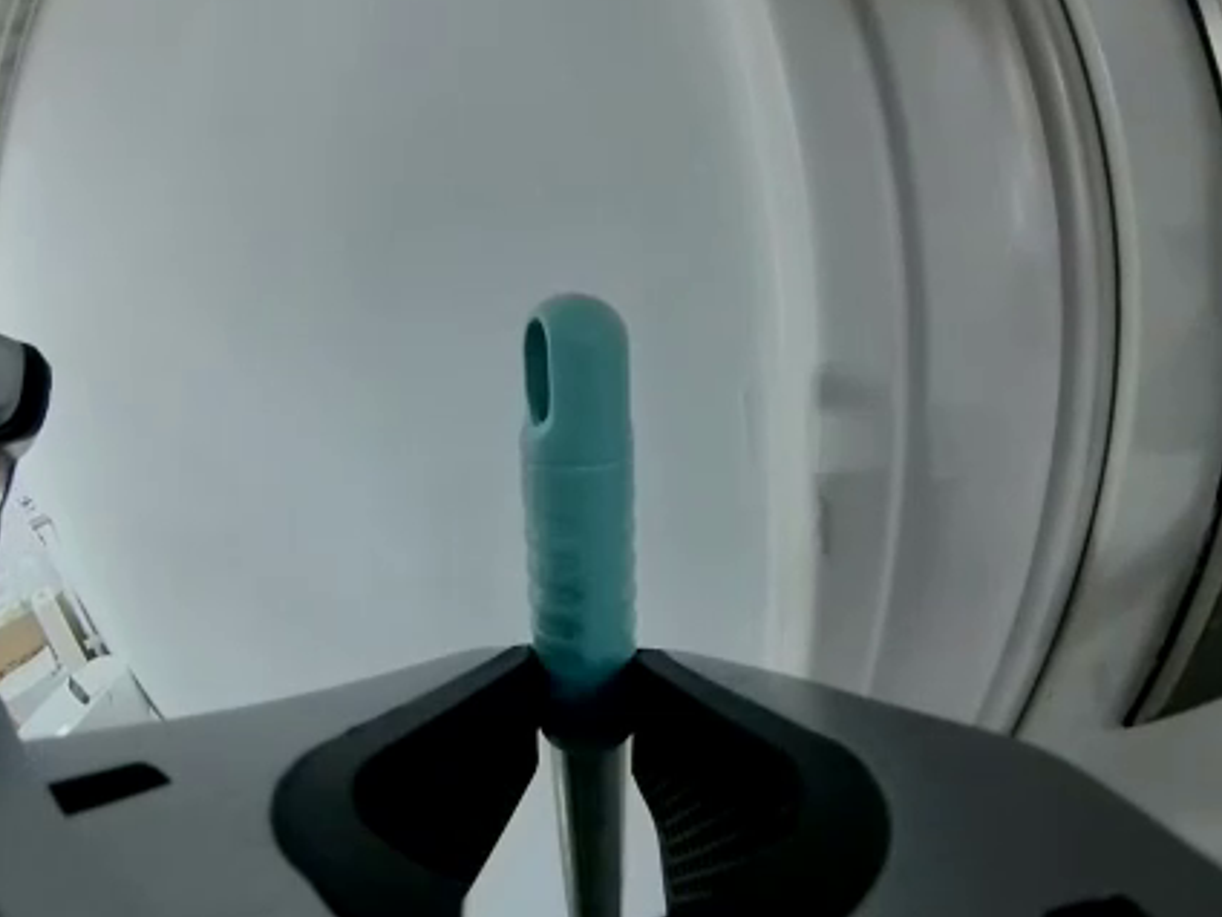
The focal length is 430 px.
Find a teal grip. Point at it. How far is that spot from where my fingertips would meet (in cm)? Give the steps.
Where the fingertips would meet: at (570, 622), depth ~ 10.7 cm
Teal grip: at (574, 439), depth ~ 8.4 cm
Ahead = object depth - fingertip depth = 8.4 - 10.7 = -2.3 cm
Right of the fingertips ~ 0.3 cm
Down from the fingertips ~ -4.9 cm
Straight-line distance = sqrt(ahead**2 + right**2 + down**2) = sqrt((-2.3)**2 + 0.3**2 + (-4.9)**2) = 5.4 cm
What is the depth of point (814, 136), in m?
0.085
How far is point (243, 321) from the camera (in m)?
0.197
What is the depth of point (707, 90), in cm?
11.1
